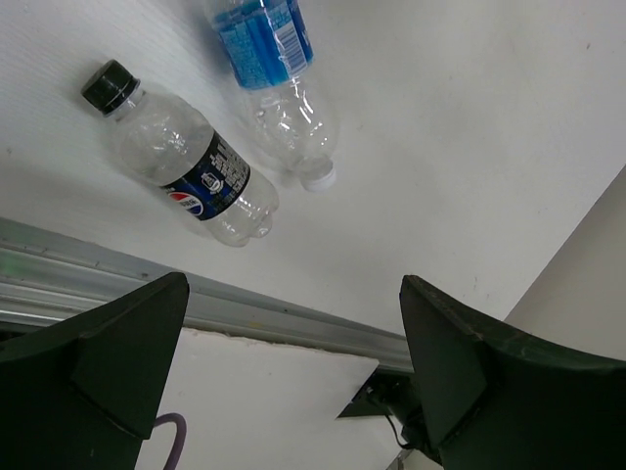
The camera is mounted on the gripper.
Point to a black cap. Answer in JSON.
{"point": [109, 86]}

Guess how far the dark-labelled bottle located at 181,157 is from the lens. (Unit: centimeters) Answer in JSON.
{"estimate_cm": 25.0}

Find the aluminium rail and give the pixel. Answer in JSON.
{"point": [245, 304]}

